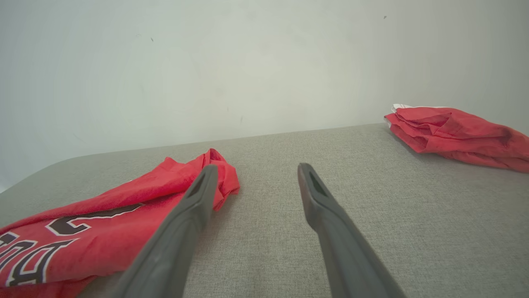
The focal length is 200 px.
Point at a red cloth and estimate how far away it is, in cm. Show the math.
Location: (445, 131)
Opposite edges: (454, 158), (463, 112)
Apparent size = √((463 − 454)² + (158 − 112)²) = 47 px
True size ≈ 6.4 cm
Depth = focal length × true size ÷ apparent size = 200 × 6.4 ÷ 47 = 27.2 cm
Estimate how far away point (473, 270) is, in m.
0.156
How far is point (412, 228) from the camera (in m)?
0.196
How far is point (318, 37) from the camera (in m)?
0.487
